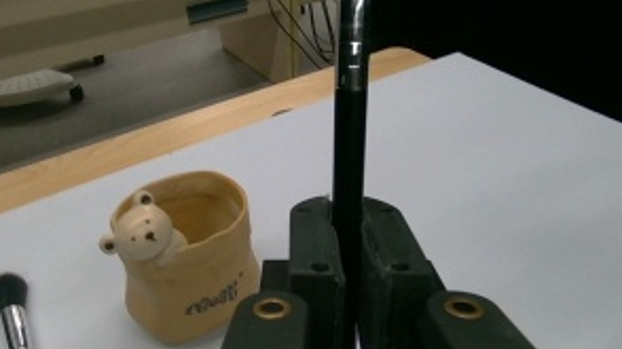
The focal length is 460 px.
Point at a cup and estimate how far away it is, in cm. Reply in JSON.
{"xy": [187, 259], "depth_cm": 23.9}
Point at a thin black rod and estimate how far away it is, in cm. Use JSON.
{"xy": [350, 115], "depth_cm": 9.0}
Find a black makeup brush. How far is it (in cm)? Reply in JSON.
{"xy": [17, 341], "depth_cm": 27.4}
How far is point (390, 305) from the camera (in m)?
0.077
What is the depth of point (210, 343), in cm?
28.3
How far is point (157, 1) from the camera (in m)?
1.364
